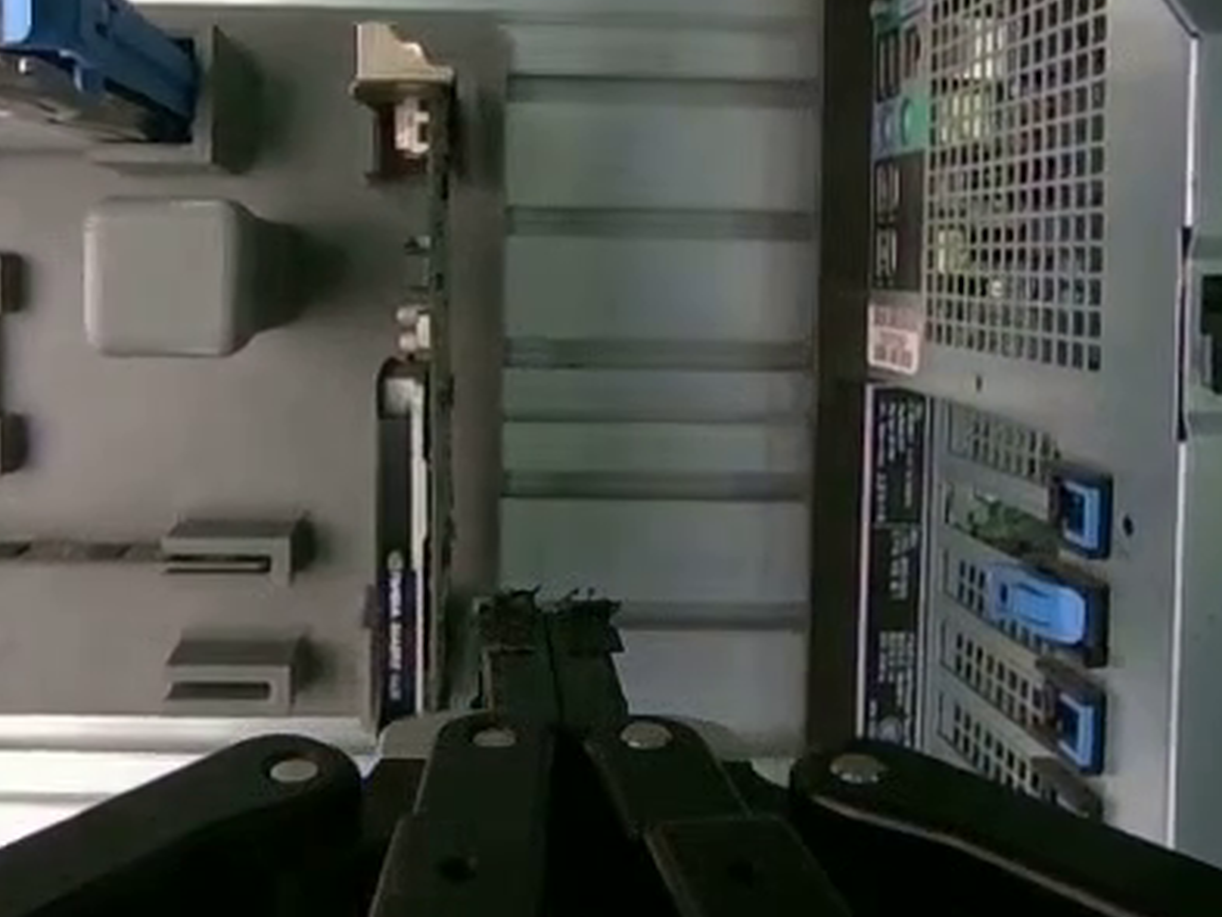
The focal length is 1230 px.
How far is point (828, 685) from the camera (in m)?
0.357
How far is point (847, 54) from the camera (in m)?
0.350
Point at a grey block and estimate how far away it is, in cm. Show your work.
Pixel: (185, 275)
Edges: (189, 200), (189, 355)
Apparent span = 355 - 200 = 155 px
True span: about 2.8 cm
Depth = focal length * true span / apparent span = 1230 * 2.8 / 155 = 22.2 cm
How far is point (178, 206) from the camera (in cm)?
22.1
